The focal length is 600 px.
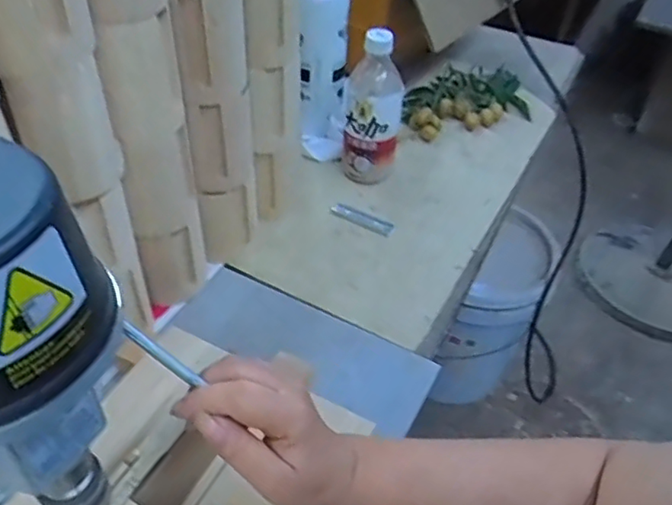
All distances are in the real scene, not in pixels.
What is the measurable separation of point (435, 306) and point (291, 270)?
16.0 cm

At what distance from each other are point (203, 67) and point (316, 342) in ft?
0.904

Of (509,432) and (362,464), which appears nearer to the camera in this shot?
(362,464)

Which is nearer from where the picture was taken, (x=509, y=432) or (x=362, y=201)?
(x=362, y=201)

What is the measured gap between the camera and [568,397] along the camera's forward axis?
1399mm

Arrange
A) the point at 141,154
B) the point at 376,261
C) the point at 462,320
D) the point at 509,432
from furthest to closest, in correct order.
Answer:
the point at 509,432 > the point at 462,320 > the point at 376,261 > the point at 141,154

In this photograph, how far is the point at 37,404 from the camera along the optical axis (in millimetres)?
200

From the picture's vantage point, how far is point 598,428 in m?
1.358

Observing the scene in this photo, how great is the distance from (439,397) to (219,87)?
984mm

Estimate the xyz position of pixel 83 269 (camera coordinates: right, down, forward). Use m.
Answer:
(-0.088, 0.006, 0.209)

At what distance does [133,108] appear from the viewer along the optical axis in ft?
1.491

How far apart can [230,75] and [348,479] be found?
1.152ft

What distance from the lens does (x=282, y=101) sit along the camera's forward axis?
0.615 meters

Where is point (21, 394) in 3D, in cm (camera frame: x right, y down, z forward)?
(-10.3, 4.7, 19.6)

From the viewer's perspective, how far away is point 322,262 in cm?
66.1

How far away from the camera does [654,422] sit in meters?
1.384

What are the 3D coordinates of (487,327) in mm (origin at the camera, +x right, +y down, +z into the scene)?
(283, 141, 1117)

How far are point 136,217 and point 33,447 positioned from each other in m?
0.292

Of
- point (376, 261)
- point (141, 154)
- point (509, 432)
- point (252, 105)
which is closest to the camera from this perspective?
point (141, 154)

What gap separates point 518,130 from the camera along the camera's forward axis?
34.34 inches

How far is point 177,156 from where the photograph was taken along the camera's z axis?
20.79 inches

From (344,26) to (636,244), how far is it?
1.446 metres

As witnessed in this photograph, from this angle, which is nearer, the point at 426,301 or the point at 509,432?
the point at 426,301
